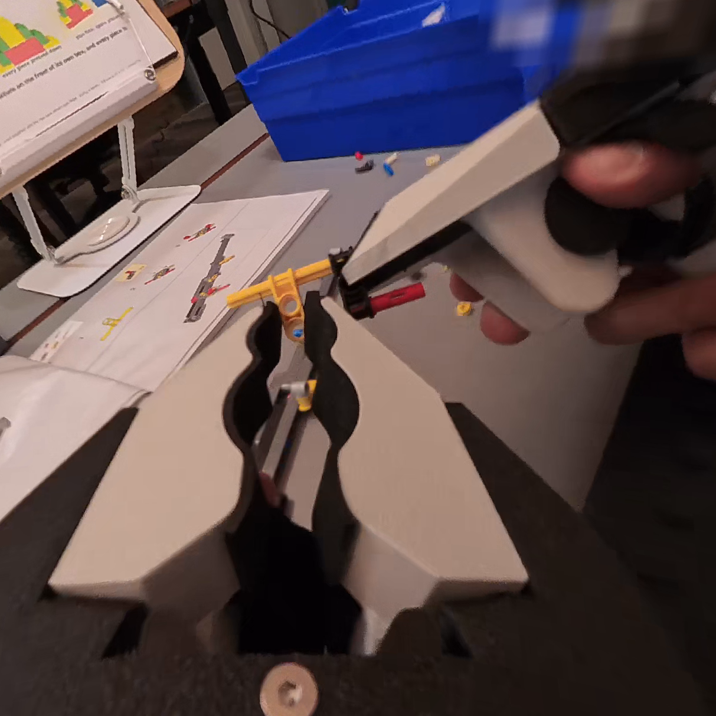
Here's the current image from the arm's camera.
- measured depth of the point at 339,699: 49 millimetres
- Distance (the point at 312,200, the point at 339,699): 441 millimetres
- the point at 383,551 → the point at 60,316 length: 491 millimetres
- which farther the point at 383,551 vs the point at 254,313: the point at 254,313
- the point at 78,84 distance from viewpoint: 436 millimetres
- spatial distance the point at 666,225 to the point at 78,84: 516 millimetres
